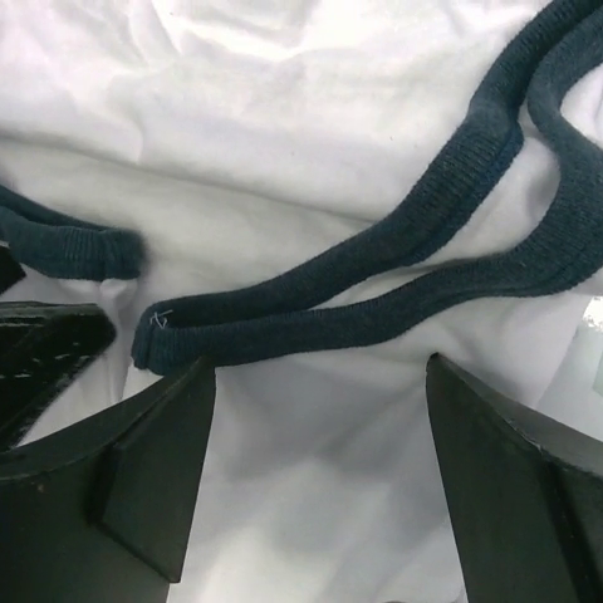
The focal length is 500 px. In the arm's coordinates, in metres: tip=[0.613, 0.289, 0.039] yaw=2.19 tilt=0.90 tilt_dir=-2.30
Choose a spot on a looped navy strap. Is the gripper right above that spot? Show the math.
Looped navy strap: at (581, 231)
Where the gripper would land: (330, 363)
Offset right in the image ≈ 0.066 m
Offset up in the image ≈ 0.034 m
Image right, in the arm's axes = (cos(yaw), sin(yaw)) = (cos(2.19), sin(2.19)) = (-0.580, 0.814)
Image up, in the arm's axes = (-sin(yaw), cos(yaw)) = (-0.814, -0.580)
Move = offset right · image right + offset up · image up = 0.066 · (-0.580, 0.814) + 0.034 · (-0.814, -0.580) = (-0.066, 0.034) m
Goal = tip + move = (0.613, 0.289) + (-0.066, 0.034) = (0.547, 0.323) m
Distance to move = √((-0.066)² + 0.034²) = 0.074 m
Lined up (within 0.02 m)? 0.074 ≥ 0.02, so no
